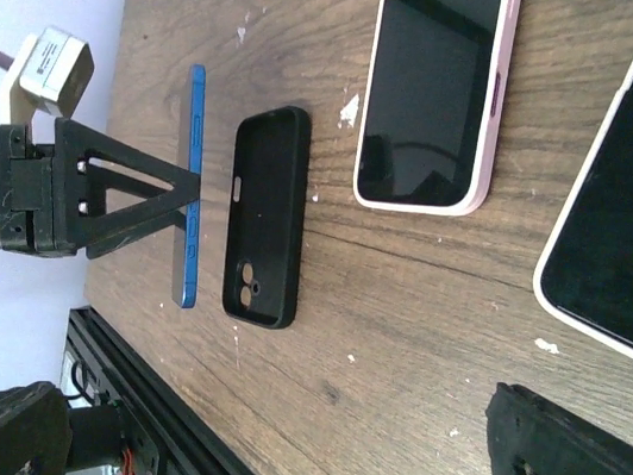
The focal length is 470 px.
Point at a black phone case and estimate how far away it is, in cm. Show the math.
Position in the image: (265, 225)
Edges: (257, 324), (276, 109)
Span in pixels = √((276 - 257)² + (324 - 109)²) = 216 px
Actual span ≈ 15.3 cm
Depth = focal length × actual span / span in pixels = 470 × 15.3 / 216 = 33.3 cm
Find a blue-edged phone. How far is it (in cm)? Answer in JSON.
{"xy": [192, 106], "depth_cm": 26.2}
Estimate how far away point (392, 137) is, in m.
0.240
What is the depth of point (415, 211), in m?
0.226
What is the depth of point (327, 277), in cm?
28.7
